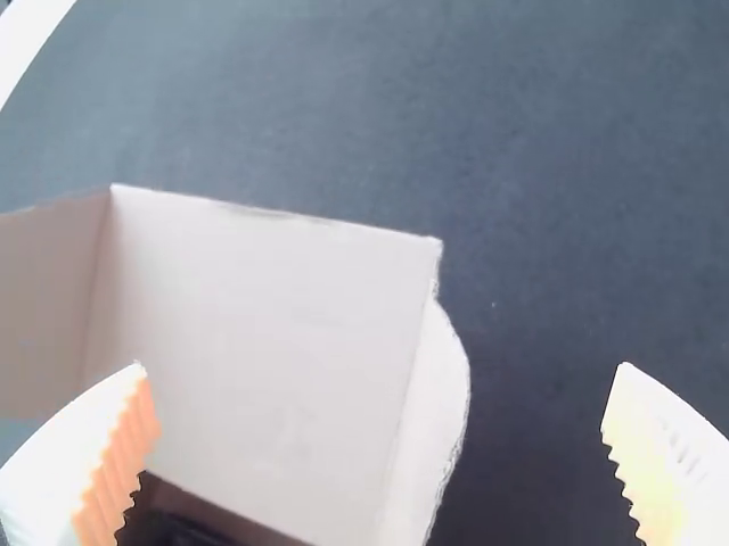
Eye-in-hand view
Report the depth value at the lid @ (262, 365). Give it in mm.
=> 235
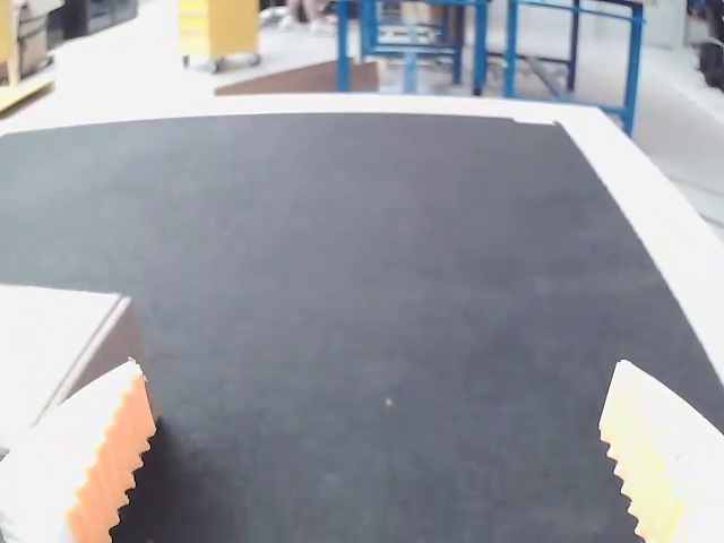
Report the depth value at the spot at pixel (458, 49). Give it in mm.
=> 4235
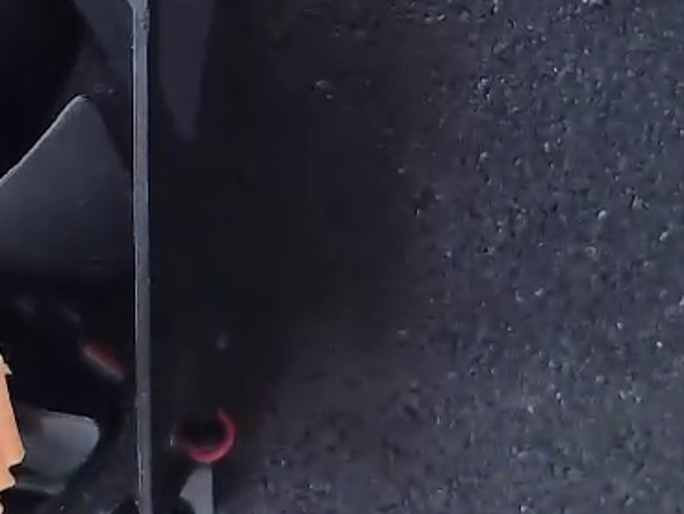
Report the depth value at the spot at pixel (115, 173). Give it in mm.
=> 104
